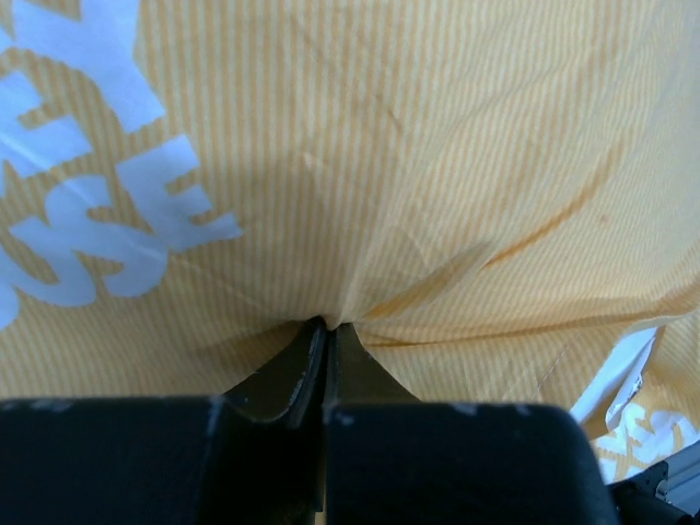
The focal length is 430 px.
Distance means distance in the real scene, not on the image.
| dist point x=230, y=280 to point x=306, y=375 | 4 cm |
| depth to point x=306, y=375 | 9 cm |
| camera-to-point x=316, y=272 distance | 12 cm |
| point x=246, y=193 range from camera | 10 cm |
| viewer distance to point x=230, y=280 | 12 cm |
| distance point x=246, y=193 to point x=119, y=219 | 3 cm |
